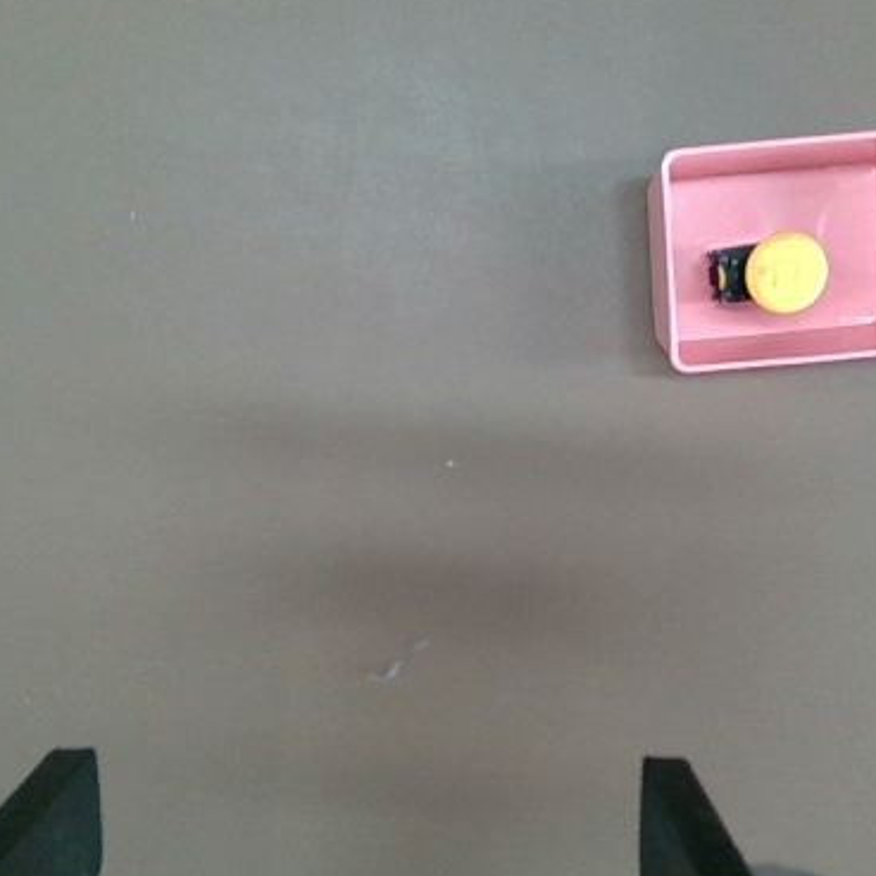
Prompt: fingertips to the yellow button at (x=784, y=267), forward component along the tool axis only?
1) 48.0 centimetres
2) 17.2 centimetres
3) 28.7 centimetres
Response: 3

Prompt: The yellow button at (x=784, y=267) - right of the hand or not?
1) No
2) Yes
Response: 2

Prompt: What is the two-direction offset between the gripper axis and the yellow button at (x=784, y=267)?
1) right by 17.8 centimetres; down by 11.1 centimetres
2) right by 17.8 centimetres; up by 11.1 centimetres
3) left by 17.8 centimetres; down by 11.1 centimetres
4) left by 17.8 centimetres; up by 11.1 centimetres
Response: 2

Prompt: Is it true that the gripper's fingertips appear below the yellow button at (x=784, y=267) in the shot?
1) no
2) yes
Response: 2

